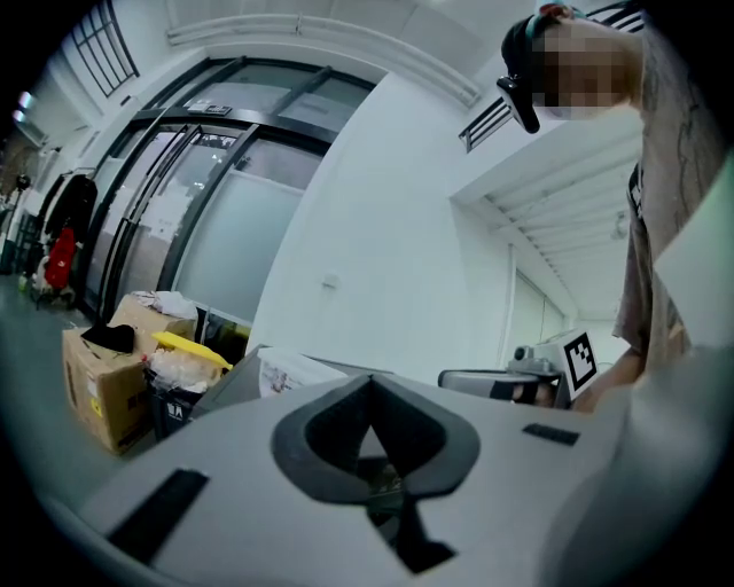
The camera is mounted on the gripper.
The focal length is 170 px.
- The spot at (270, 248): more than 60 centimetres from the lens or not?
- yes
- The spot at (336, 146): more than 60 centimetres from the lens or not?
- yes
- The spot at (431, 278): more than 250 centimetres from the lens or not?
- no
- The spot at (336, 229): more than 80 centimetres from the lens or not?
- yes
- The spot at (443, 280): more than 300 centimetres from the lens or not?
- no
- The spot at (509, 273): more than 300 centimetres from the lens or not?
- no
